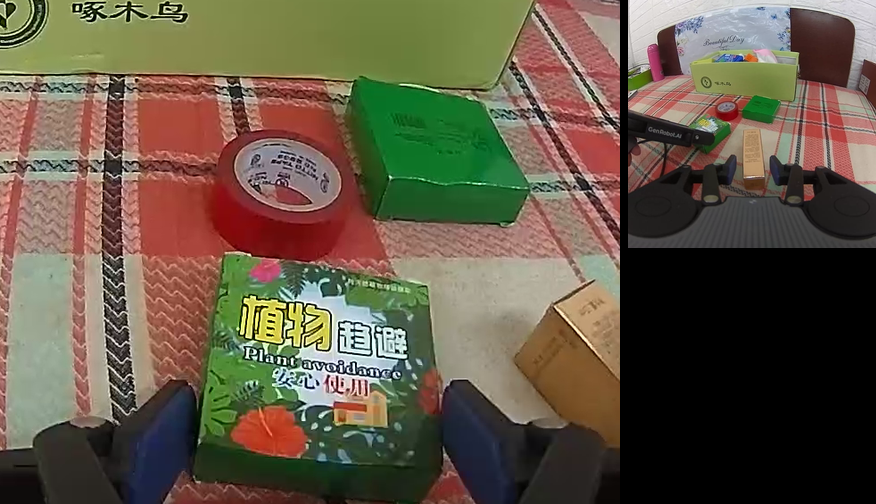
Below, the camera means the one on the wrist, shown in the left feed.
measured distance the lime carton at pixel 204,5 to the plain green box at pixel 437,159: 109 mm.
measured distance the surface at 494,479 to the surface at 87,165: 171 mm.
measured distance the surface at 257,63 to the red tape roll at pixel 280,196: 91 mm.
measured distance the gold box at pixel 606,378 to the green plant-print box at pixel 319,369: 84 mm.
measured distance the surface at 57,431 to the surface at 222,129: 167 mm.
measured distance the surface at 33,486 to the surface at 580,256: 221 mm.
